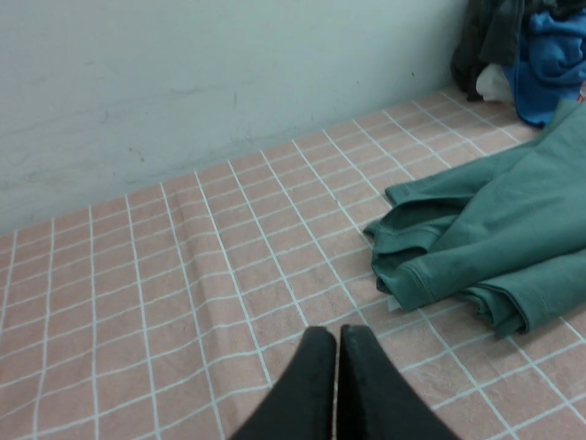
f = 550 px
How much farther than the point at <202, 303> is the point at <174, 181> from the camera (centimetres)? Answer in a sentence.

In this image, the point at <174, 181> is behind the point at <202, 303> by roughly 21.7 cm.

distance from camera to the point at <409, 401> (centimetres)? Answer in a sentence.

The z-distance from the camera to the point at <409, 401> is 8.3 cm.

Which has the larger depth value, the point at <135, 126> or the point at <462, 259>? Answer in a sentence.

Of the point at <135, 126> and the point at <462, 259>, the one with the larger depth is the point at <135, 126>.

